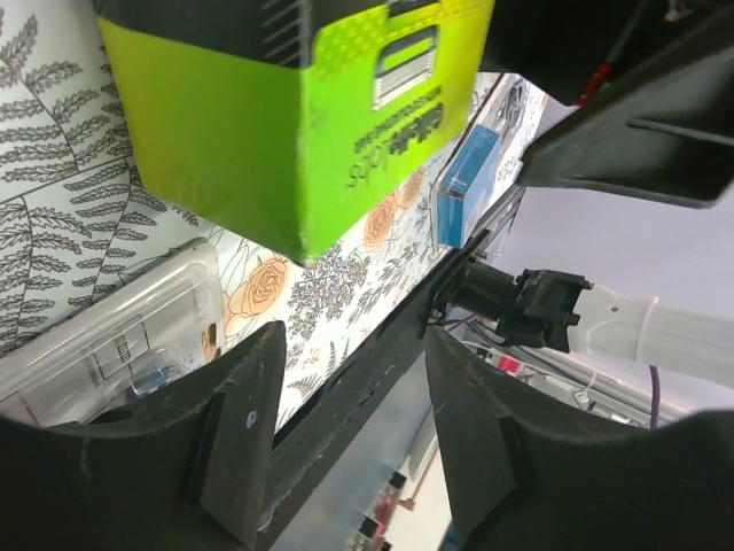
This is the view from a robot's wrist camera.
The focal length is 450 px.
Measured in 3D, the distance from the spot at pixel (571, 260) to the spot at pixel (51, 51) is 81.0 centimetres.
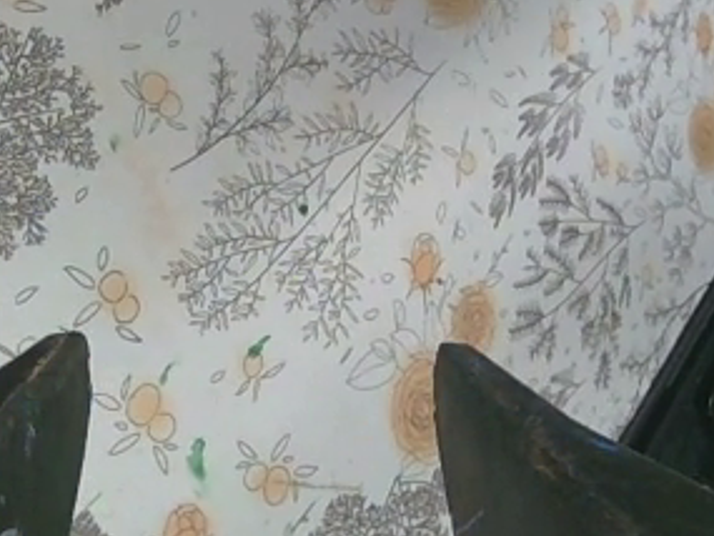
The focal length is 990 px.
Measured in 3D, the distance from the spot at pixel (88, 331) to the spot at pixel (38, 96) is 6.8 centimetres.
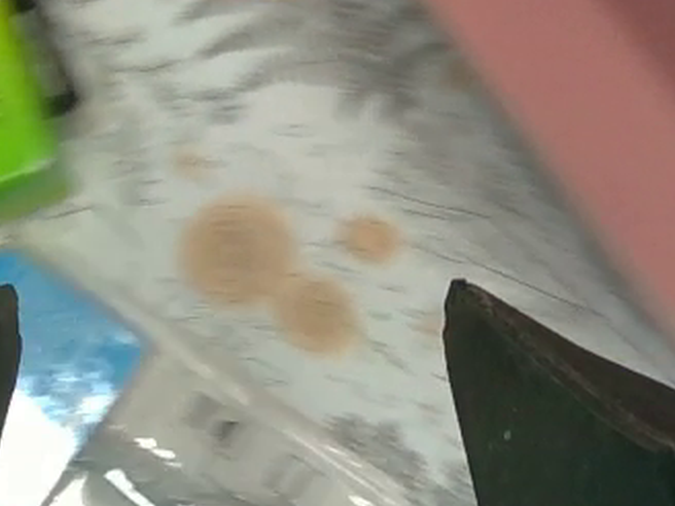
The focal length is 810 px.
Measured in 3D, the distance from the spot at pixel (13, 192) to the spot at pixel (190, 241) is 7.6 centimetres.
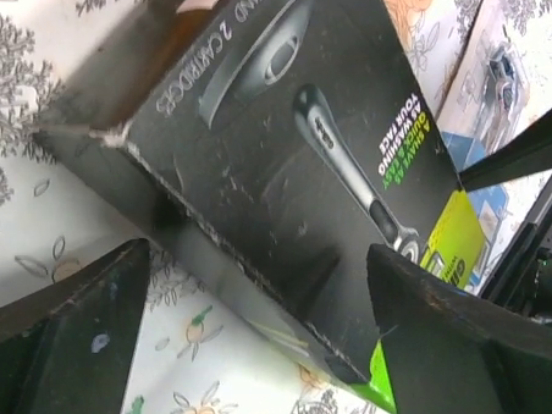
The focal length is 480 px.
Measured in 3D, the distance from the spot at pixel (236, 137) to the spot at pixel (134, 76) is 2.8 centimetres.
